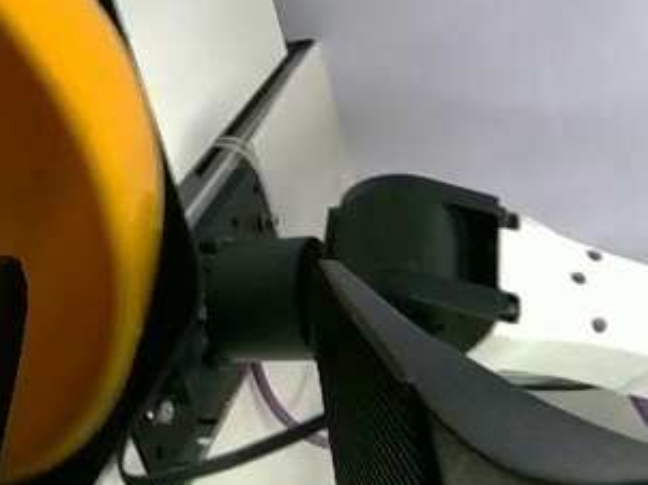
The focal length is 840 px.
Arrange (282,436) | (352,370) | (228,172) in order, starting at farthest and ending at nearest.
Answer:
(228,172) > (282,436) > (352,370)

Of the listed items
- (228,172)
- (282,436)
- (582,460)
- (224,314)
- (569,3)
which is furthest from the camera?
(569,3)

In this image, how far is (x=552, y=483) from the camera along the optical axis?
0.05 meters

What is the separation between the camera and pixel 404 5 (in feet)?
2.08

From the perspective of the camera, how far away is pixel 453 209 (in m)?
0.39

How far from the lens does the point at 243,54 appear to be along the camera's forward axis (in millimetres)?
548

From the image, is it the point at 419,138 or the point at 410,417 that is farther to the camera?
the point at 419,138

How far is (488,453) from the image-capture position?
0.07 m

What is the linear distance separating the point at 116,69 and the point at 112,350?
0.04 m

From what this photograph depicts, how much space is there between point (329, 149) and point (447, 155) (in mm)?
100

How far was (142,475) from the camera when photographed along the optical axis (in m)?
0.37

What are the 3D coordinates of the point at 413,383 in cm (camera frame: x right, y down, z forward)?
(0.9, 1.5, 9.3)

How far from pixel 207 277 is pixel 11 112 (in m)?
0.27

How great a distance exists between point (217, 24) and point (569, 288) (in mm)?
262

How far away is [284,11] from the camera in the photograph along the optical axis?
654 mm

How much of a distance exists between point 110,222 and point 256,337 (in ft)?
1.01

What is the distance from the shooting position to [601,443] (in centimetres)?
7.6

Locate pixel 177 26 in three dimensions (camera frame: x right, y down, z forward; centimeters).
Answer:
(-8.2, -12.1, 45.8)

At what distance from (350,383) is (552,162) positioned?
602 mm

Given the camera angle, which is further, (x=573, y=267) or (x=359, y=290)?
(x=573, y=267)

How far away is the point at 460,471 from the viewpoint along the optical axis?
0.223 feet

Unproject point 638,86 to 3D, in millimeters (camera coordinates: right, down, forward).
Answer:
(224, -113, 634)
